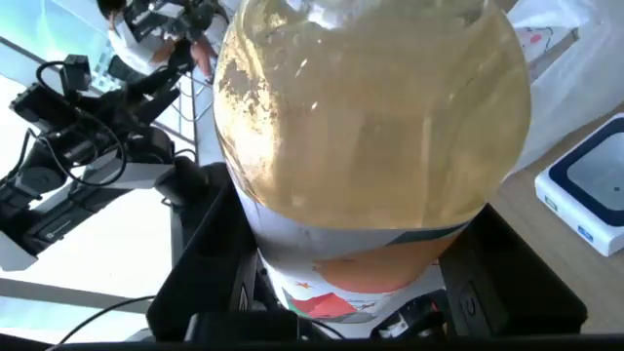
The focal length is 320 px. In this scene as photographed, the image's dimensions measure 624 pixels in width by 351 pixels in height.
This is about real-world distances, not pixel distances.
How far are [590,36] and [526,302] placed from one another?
14.31 inches

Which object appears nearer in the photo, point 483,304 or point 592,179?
point 483,304

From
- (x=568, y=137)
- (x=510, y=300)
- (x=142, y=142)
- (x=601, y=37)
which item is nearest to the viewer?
(x=510, y=300)

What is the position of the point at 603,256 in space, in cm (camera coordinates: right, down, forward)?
(30.9, 8.7, 33.2)

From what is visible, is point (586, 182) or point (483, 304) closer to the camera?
point (483, 304)

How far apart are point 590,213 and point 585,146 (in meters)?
0.072

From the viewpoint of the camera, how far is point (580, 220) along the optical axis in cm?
31.9

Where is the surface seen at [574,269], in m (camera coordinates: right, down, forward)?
(0.288, 0.104, 0.342)

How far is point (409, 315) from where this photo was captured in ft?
3.154

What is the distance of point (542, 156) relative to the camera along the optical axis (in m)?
0.405

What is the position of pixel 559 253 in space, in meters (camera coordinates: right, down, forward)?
(0.282, 0.091, 0.357)

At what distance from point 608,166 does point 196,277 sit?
40.6 centimetres

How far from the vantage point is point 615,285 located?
318mm

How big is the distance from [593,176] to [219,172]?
57.3 centimetres

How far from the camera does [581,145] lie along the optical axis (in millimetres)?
336

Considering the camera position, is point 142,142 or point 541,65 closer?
point 541,65

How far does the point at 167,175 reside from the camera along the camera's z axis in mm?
546

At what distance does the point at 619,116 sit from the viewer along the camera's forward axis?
0.321 meters

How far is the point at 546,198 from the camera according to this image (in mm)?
358

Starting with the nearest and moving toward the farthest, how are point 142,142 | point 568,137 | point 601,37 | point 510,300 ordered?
point 510,300, point 601,37, point 568,137, point 142,142

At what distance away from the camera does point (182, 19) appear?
1.791 m

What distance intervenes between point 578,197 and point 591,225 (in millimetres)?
30

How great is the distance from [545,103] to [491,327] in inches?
13.44
